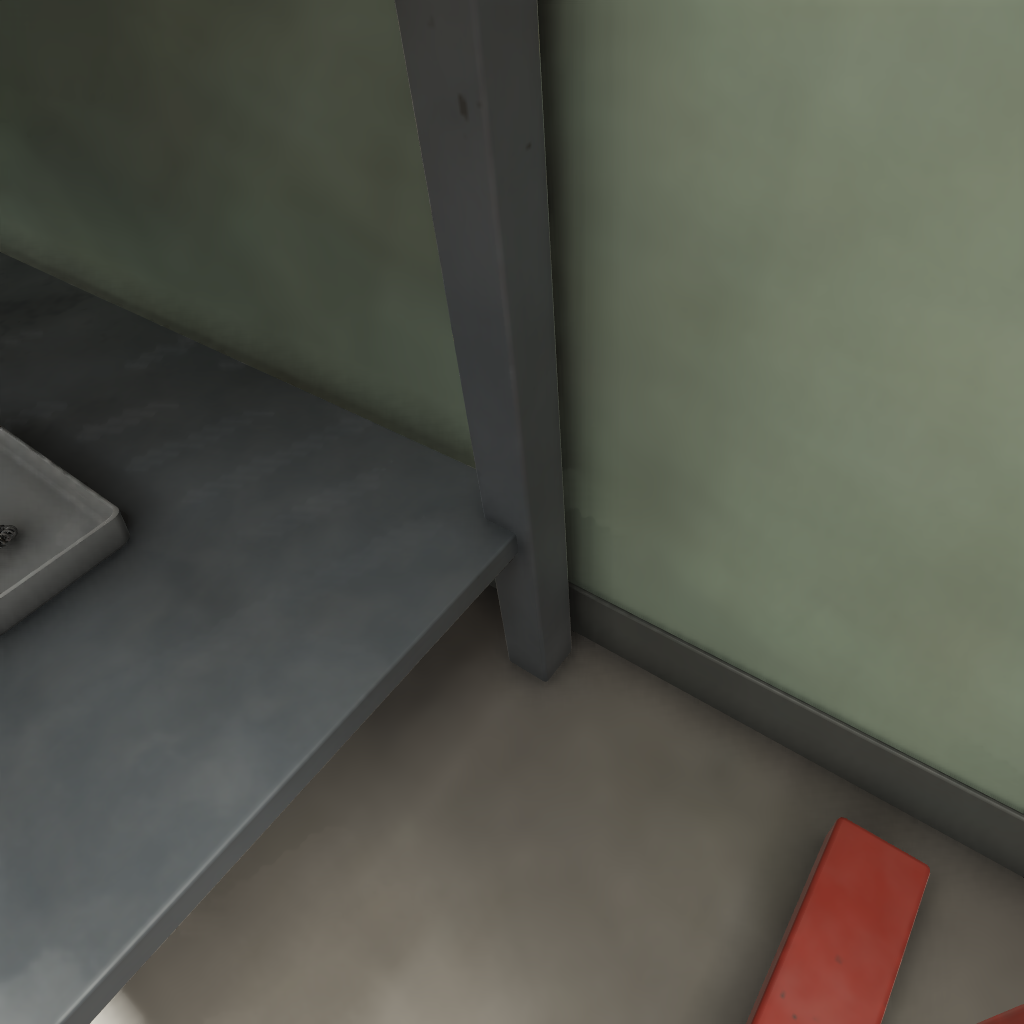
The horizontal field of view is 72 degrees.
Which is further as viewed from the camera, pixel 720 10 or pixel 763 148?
pixel 763 148

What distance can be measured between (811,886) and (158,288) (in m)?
0.93

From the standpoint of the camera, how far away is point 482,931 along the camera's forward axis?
1.886 feet

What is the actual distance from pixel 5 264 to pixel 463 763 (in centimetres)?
97.2

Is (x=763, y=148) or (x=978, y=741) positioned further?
(x=978, y=741)

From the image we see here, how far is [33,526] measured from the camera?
0.62 metres

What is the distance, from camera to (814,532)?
47.7cm

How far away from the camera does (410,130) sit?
0.47 meters

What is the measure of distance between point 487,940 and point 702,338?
49.3 cm

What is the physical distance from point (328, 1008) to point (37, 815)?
27.1cm

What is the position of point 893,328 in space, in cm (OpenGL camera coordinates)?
(19.5, 9.4, -35.9)

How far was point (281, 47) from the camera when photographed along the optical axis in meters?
0.49

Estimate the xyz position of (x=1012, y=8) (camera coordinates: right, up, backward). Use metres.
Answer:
(0.185, 0.186, -0.260)

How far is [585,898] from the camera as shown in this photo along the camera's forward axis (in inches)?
23.02

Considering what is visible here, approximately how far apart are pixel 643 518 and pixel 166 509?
1.372 ft

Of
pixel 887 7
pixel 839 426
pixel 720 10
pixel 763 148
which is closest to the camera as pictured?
pixel 887 7

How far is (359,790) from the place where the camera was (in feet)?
2.18

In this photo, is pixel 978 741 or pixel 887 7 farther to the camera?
pixel 978 741

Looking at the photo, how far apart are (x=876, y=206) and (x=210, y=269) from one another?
66.5cm

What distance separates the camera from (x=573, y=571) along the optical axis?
697 millimetres

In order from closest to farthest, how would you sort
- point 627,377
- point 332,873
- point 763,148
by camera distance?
1. point 763,148
2. point 627,377
3. point 332,873

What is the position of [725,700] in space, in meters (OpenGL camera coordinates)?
(0.202, -0.178, -0.667)

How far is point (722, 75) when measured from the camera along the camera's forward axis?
33.3 cm
